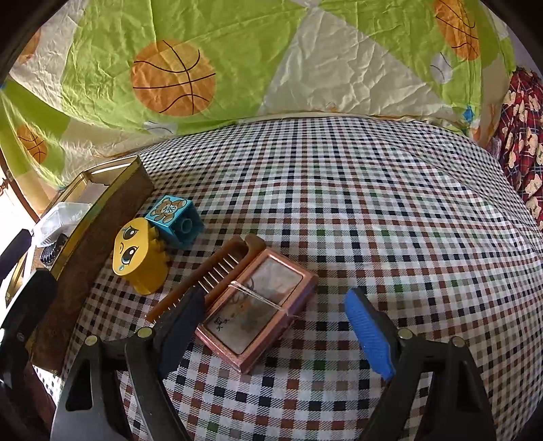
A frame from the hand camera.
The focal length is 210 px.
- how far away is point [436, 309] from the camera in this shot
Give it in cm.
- It's 10 cm away.
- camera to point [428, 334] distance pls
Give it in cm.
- Around 9 cm.
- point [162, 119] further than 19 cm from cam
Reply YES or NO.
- YES
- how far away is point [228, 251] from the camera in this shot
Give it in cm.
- Its depth is about 14 cm.
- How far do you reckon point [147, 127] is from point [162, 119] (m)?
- Close to 0.05 m.
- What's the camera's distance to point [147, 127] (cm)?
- 32 cm, roughly.
